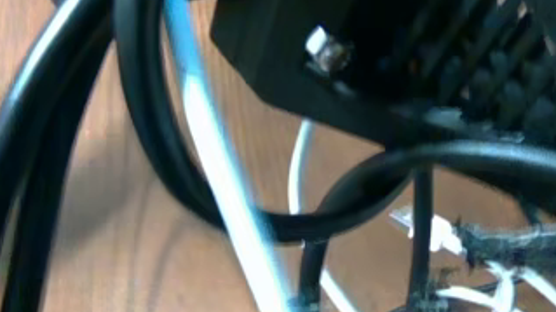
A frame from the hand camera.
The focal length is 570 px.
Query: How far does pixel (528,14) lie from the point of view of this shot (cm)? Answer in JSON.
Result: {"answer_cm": 7.3}
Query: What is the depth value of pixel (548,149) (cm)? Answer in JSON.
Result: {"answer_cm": 7.7}
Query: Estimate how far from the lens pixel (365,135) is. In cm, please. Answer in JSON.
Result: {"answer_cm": 9.6}
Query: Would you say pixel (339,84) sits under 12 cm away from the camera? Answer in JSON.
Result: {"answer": true}
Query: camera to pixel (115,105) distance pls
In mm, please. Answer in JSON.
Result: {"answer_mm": 518}
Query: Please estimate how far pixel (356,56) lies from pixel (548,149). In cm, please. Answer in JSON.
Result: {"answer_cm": 3.3}
